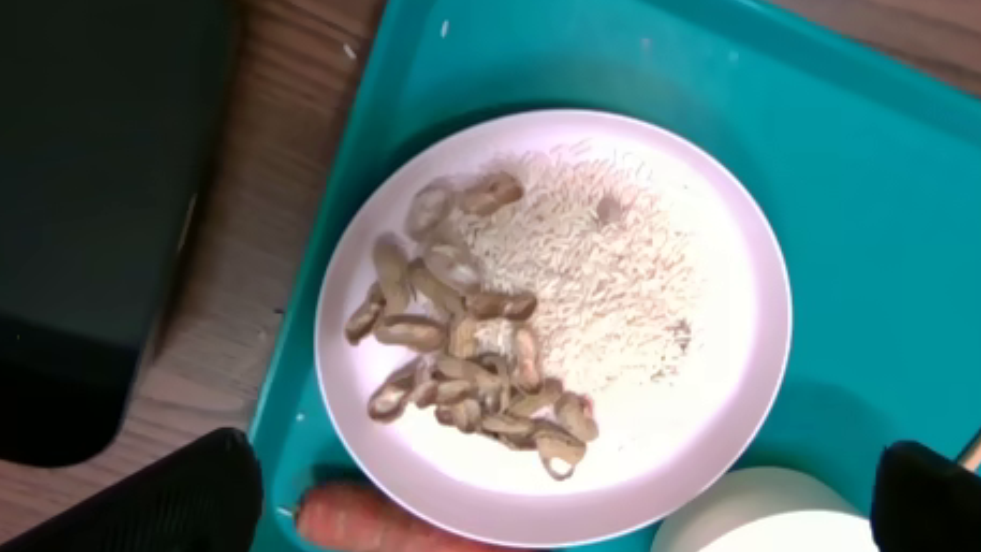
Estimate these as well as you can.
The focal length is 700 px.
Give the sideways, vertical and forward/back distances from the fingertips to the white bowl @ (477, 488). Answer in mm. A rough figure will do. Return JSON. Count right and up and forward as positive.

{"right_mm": -38, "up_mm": -162, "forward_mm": 146}

